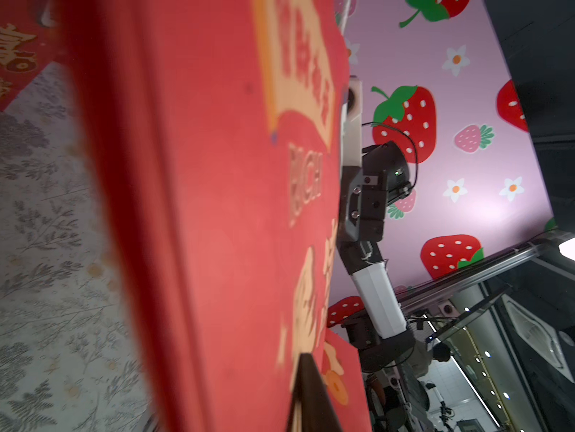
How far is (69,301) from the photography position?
15.35 inches

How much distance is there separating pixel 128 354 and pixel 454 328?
0.678 m

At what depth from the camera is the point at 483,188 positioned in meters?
0.619

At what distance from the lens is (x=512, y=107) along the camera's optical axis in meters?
0.568

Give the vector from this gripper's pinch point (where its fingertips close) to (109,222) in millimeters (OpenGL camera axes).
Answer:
(-33, 52, 51)

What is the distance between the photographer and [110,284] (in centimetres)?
45.7

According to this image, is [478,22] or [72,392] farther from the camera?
[478,22]

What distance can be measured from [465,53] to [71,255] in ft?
2.974

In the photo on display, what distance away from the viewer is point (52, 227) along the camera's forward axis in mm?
425

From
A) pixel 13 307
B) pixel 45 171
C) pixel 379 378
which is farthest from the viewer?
pixel 45 171

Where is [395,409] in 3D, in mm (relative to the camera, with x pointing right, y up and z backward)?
(35, -59, -75)

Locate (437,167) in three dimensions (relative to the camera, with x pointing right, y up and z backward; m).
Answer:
(0.395, 0.118, -0.625)

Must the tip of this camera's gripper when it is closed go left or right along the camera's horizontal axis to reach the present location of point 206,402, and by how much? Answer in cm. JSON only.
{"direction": "left", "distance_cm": 1.7}

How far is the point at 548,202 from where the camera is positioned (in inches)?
23.72

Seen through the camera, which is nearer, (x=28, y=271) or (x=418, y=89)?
(x=28, y=271)

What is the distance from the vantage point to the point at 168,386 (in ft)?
0.129

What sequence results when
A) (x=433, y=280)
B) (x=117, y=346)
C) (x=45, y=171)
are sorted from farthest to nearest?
(x=433, y=280) > (x=45, y=171) > (x=117, y=346)

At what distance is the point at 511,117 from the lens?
572mm

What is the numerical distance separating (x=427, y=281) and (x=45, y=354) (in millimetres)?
832

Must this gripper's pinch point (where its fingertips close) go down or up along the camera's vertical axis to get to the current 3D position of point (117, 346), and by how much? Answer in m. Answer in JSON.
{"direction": "down", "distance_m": 0.156}

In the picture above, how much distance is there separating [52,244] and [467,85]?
0.903 meters

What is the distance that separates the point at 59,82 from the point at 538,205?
122.2 centimetres

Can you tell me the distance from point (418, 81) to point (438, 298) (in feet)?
1.809

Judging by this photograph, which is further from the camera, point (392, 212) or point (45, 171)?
point (392, 212)

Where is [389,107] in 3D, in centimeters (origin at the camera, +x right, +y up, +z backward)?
(26.2, 25.8, -61.6)

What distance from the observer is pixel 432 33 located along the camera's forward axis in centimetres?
56.9

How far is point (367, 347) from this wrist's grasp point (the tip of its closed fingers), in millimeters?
445
